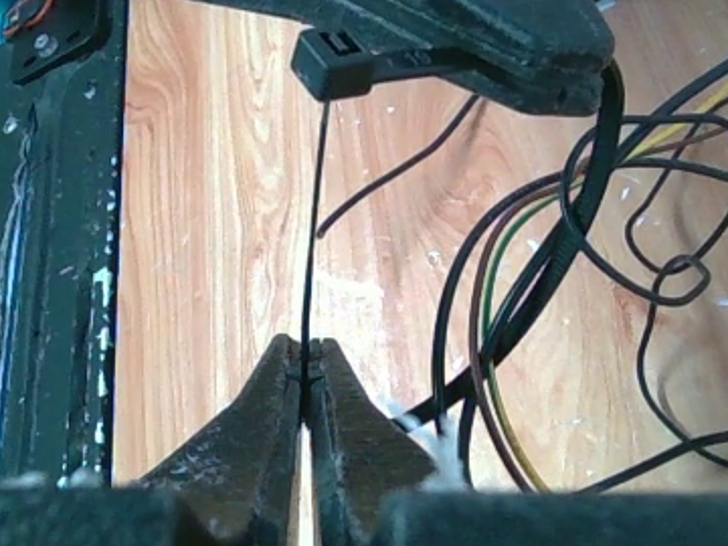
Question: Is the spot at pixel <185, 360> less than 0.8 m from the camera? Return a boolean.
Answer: True

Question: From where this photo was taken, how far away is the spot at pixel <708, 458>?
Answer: Around 0.213 m

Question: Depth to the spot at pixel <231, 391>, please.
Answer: Around 0.294 m

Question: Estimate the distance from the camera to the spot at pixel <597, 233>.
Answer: Around 0.251 m

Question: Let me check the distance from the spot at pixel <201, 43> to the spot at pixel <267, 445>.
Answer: Around 0.329 m

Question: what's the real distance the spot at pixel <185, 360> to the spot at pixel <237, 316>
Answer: Around 0.028 m

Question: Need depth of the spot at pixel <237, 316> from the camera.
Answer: Around 0.306 m

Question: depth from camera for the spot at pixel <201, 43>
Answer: Around 0.384 m

